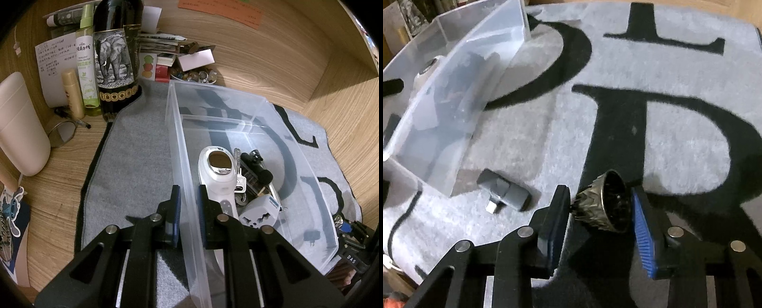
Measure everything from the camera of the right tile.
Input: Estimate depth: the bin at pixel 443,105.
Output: 5.4 in
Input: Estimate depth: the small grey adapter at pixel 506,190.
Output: 5.4 in
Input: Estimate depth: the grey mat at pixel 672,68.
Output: 7.6 in
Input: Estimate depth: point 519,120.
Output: 7.2 in
